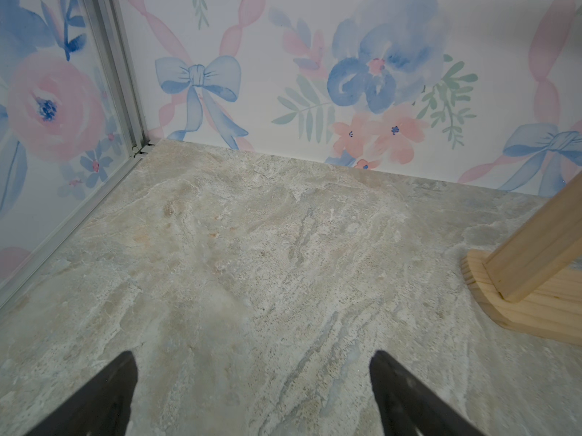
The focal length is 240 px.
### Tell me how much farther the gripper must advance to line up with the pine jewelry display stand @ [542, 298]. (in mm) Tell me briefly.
124 mm or so.

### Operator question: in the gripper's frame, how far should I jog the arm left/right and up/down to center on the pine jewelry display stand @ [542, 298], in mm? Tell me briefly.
The gripper should go 290 mm right and 88 mm down.

